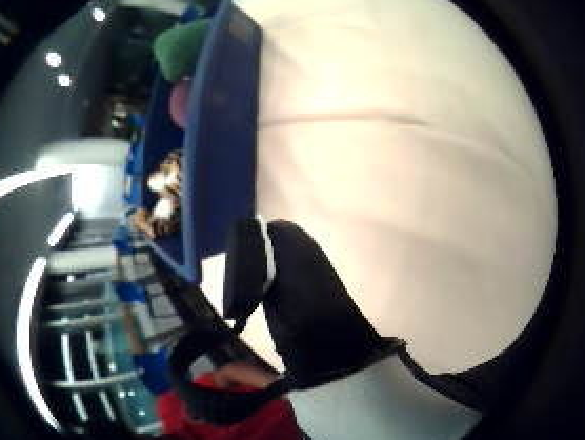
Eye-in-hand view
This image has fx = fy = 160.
Is the spot at pixel (165, 211) farther from the camera than the spot at pixel (177, 68), or is it the other way around?
The spot at pixel (165, 211)
What distance separates the spot at pixel (163, 81) from the camera? No need to be exact.
Approximately 18 centimetres
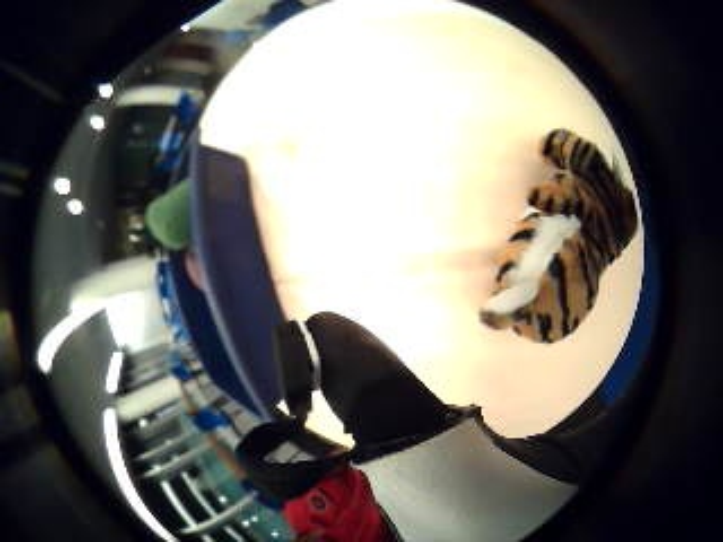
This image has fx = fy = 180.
Is the spot at pixel (220, 319) farther from the camera than the spot at pixel (254, 202), or is it the other way around?
The spot at pixel (254, 202)
What distance separates the spot at pixel (274, 369) from the camera? No need to be exact.
Approximately 20 centimetres
